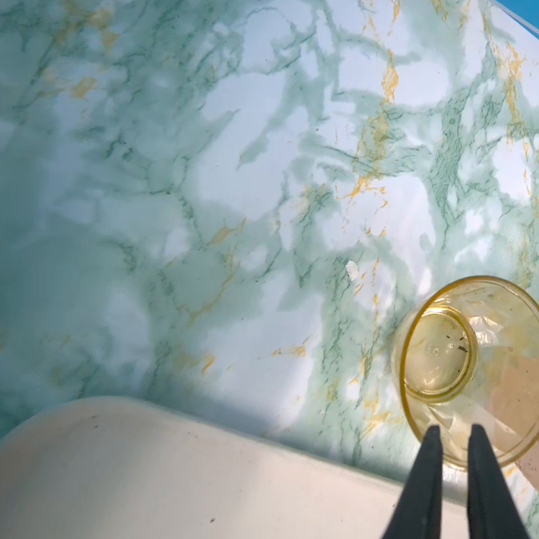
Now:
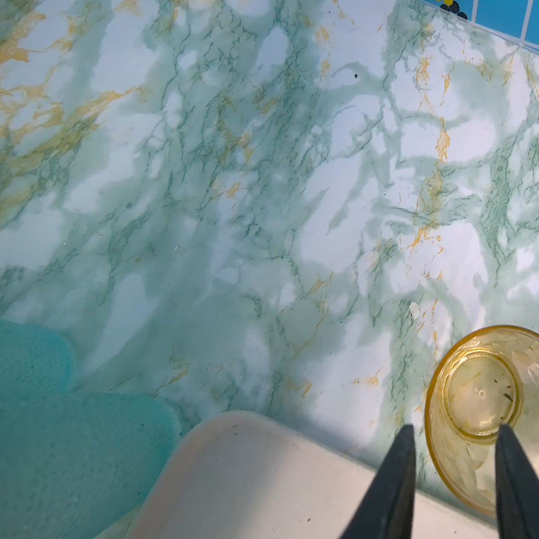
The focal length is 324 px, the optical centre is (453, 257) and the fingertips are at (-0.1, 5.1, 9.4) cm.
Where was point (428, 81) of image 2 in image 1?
[374, 1]
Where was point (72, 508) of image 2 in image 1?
out of view
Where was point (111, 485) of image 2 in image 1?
out of view
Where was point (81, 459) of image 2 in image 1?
out of view
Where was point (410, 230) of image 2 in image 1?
[349, 177]
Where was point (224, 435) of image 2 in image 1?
[75, 430]
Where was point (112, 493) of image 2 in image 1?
out of view
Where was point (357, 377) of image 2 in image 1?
[279, 347]
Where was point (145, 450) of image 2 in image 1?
out of view
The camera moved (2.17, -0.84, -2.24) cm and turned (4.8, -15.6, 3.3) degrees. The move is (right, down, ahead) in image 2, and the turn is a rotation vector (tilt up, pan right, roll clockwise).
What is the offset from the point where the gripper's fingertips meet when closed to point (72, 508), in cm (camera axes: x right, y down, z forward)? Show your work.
In image 1: out of view, so can't triangulate
Estimated depth ≈ 13.2 cm
Right of the camera ≈ -15.5 cm
Down from the camera ≈ 9.5 cm
Offset = (right, down, depth) − fingertips = (-15.5, 9.5, 13.2) − (-0.1, 5.1, 9.4) = (-15.4, 4.4, 3.8) cm
Would closing now pinch that exact spot? no
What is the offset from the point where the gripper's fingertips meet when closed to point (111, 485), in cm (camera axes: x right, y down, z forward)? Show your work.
In image 1: out of view, so can't triangulate
Estimated depth ≈ 15.0 cm
Right of the camera ≈ -15.9 cm
Down from the camera ≈ 9.9 cm
Offset = (right, down, depth) − fingertips = (-15.9, 9.9, 15.0) − (-0.1, 5.1, 9.4) = (-15.8, 4.8, 5.6) cm
Would closing now pinch that exact spot? no
